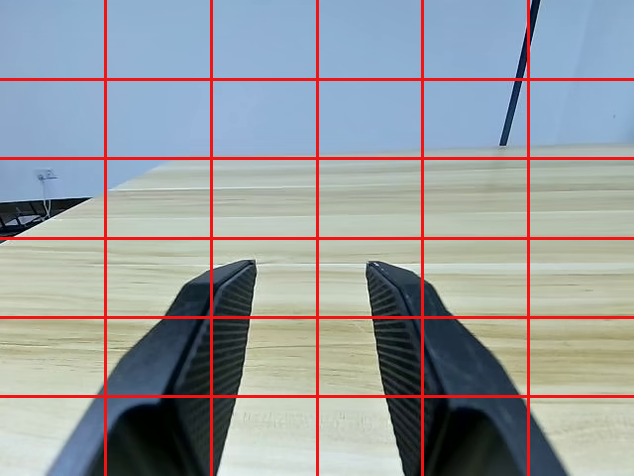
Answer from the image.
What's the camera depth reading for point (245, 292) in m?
0.089
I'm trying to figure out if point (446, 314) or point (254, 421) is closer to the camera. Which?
point (446, 314)
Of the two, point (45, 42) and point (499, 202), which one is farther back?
point (45, 42)
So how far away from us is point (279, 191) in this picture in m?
0.534
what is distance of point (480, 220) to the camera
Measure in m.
0.389
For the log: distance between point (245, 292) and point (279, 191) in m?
0.464
